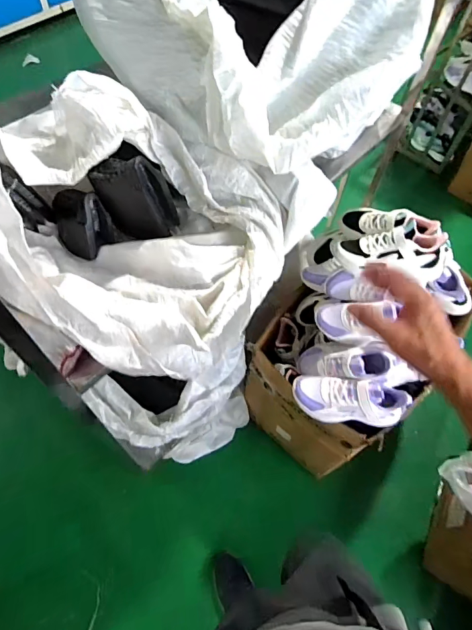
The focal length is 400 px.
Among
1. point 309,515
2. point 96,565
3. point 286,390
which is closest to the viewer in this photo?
point 286,390

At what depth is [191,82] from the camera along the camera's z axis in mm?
720

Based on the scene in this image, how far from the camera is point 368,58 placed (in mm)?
661

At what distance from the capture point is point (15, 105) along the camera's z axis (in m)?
1.070

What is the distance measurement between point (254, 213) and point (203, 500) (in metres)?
1.029

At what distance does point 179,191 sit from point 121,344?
0.326 meters

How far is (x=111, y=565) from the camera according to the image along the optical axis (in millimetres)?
1293

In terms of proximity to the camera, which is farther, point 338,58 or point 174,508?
point 174,508

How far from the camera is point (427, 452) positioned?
1.344 metres

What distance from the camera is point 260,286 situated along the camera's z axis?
74.5 cm

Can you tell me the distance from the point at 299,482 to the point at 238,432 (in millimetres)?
268

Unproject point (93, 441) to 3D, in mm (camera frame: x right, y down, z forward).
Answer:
(-480, 421, 1379)

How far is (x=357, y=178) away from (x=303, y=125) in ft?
4.401

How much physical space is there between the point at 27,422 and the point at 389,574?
122.7 centimetres

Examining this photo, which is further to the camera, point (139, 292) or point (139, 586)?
point (139, 586)

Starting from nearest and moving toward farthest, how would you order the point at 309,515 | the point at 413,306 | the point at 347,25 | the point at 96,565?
1. the point at 413,306
2. the point at 347,25
3. the point at 96,565
4. the point at 309,515

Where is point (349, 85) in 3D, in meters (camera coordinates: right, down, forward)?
(0.192, -0.388, 0.644)

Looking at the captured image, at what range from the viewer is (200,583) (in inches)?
51.46

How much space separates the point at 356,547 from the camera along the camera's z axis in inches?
55.06

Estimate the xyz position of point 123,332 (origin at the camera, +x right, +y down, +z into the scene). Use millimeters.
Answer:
(-180, 26, 636)

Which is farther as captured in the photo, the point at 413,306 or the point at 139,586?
the point at 139,586

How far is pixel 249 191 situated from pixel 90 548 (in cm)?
120.0

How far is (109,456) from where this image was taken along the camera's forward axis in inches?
54.49
